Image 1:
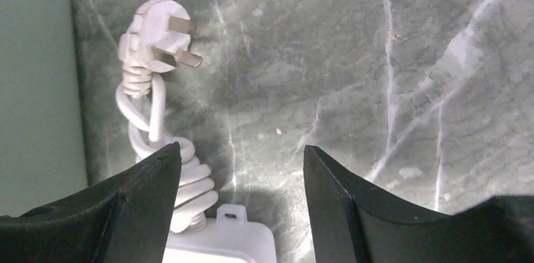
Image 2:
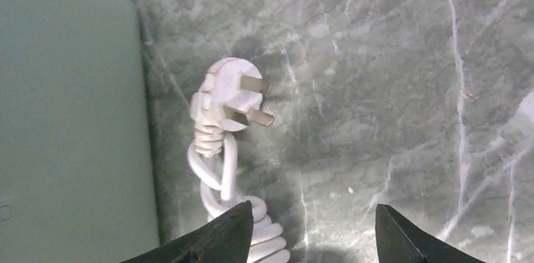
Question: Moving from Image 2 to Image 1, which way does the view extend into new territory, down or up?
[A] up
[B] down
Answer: B

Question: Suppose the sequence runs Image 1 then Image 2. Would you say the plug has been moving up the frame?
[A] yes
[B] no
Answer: B

